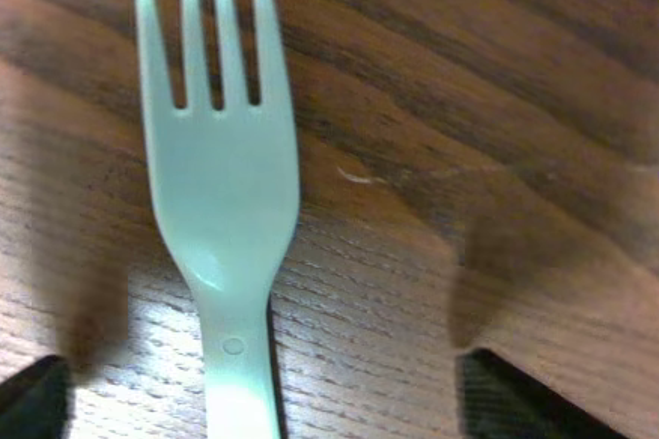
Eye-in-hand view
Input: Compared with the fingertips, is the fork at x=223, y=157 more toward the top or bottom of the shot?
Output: The fork at x=223, y=157 is closer to the top edge than the fingertips.
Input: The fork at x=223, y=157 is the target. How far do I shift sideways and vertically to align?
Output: I'd say 0.8 centimetres left and 4.2 centimetres up.
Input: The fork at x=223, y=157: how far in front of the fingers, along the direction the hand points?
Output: Roughly 0.9 centimetres ahead of the tips.
